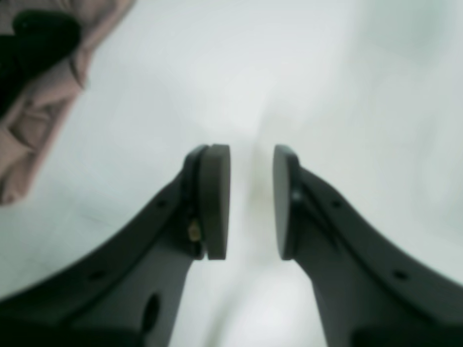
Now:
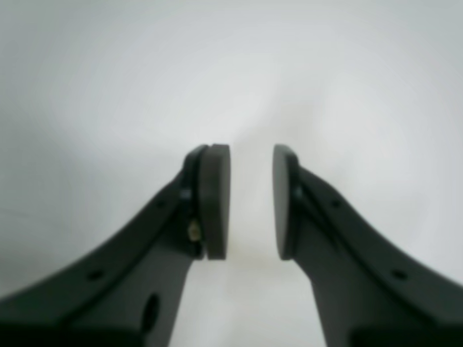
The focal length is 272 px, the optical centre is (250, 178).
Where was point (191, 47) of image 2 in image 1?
[236, 32]
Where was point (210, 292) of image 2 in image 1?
[270, 320]
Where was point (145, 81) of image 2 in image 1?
[190, 84]
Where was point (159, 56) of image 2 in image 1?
[202, 50]
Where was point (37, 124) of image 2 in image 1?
[100, 142]
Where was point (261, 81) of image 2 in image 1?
[322, 63]
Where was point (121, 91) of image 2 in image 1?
[169, 98]
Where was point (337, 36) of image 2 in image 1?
out of view
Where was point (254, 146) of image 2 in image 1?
[315, 151]
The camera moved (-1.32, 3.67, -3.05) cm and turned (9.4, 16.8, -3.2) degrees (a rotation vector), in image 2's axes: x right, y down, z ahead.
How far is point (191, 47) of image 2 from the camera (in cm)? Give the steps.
Same point in image 1: (236, 32)
Lens distortion: small
With the camera's turn undone = (236, 32) rotated by (-9.4, -16.8, 3.2) degrees = (163, 77)
Disparity in y = 77 - 47 = 30 px
Pixels from centre = 77 - 178 = -101 px
Depth = (focal length * move down - pixels from centre * move ahead) / disparity = (272 * 3.67 - (-101) * (-3.05)) / 30 = (998.24 - 308.05) / 30 = 690.19 / 30 = 23.0 cm
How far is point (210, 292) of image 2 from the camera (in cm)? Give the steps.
Same point in image 1: (270, 320)
Lens distortion: small
With the camera's turn undone = (270, 320) rotated by (-9.4, -16.8, 3.2) degrees = (176, 387)
Disparity in y = 387 - 292 = 95 px
Pixels from centre = 387 - 178 = 209 px
Depth = (focal length * move down - pixels from centre * move ahead) / disparity = (272 * 3.67 - 209 * (-3.05)) / 95 = (998.24 - (-637.45)) / 95 = 1635.69 / 95 = 17.2 cm
